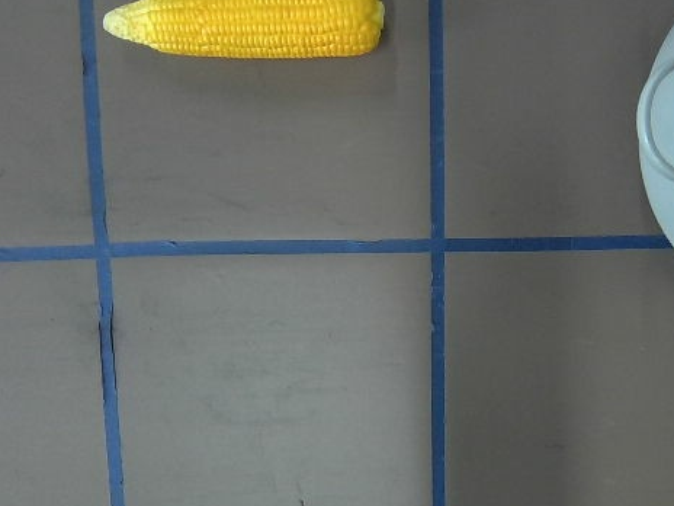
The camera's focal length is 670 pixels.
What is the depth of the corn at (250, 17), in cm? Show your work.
Physical size ≈ 18.4 cm
Opposite edges: (103, 23), (383, 13)
Size in the image = √((383 - 103)² + (23 - 13)²) = 280 px
Distance from the camera = focal length × physical size / size in the image = 670 × 18.4 / 280 = 44.0 cm
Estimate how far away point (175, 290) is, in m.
0.483
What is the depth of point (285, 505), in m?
0.504
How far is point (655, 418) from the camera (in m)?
0.503
